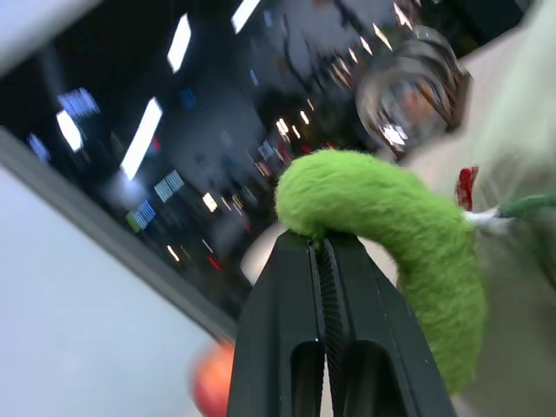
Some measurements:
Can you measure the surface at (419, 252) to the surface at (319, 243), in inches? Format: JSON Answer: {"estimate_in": 1.0}
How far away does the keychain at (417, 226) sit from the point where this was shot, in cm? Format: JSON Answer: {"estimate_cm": 8.1}
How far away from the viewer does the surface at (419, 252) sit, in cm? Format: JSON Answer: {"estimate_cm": 8.3}
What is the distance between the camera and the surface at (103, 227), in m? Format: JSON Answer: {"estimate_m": 0.743}
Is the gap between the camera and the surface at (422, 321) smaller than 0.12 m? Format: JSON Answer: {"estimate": true}
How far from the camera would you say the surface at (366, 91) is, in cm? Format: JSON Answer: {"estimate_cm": 56.8}
